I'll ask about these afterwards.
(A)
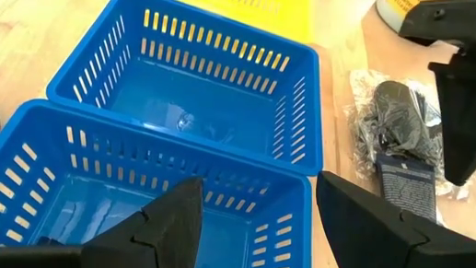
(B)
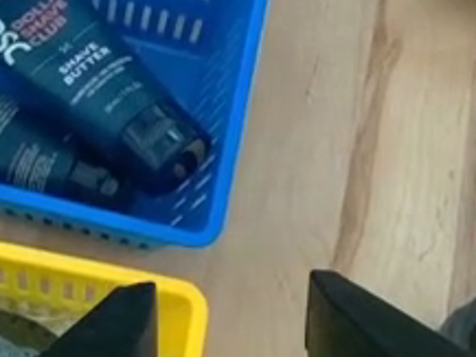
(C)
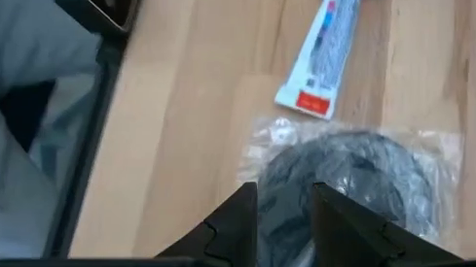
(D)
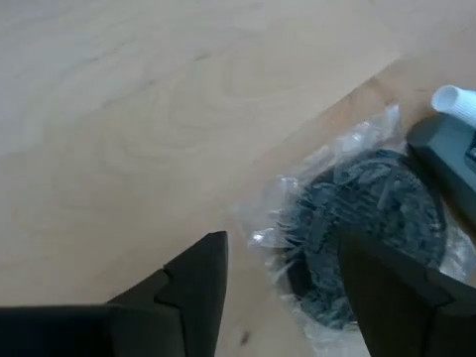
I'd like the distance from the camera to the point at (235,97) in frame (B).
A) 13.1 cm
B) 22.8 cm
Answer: B) 22.8 cm
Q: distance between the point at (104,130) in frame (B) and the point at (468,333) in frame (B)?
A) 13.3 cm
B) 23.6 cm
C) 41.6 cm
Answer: A) 13.3 cm
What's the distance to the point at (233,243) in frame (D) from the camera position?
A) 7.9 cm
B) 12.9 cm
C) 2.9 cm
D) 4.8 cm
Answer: B) 12.9 cm
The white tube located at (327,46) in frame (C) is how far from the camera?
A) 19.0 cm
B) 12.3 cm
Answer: A) 19.0 cm
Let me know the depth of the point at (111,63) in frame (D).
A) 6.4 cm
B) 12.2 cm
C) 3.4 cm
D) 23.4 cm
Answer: B) 12.2 cm
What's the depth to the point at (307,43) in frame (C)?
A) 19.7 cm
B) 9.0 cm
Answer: A) 19.7 cm
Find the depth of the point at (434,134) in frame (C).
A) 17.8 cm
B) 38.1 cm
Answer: A) 17.8 cm
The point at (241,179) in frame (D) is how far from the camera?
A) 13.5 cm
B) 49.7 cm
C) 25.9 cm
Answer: A) 13.5 cm
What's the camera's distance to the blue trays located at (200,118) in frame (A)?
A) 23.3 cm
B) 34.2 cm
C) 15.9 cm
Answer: A) 23.3 cm
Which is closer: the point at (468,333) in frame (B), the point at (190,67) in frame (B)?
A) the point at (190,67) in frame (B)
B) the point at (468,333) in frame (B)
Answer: B) the point at (468,333) in frame (B)
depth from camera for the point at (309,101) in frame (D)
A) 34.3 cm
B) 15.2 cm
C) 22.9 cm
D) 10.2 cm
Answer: B) 15.2 cm
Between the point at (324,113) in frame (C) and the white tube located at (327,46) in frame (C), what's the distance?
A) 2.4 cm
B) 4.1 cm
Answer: B) 4.1 cm
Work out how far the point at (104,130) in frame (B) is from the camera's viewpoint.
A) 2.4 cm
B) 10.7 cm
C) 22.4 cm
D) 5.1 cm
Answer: C) 22.4 cm
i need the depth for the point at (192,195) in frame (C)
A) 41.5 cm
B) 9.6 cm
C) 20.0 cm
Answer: C) 20.0 cm
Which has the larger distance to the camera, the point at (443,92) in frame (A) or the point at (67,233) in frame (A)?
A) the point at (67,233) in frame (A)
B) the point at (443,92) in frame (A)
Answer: B) the point at (443,92) in frame (A)
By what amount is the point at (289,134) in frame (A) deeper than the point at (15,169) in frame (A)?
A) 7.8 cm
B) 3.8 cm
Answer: A) 7.8 cm
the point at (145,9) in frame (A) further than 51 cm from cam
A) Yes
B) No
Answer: B) No
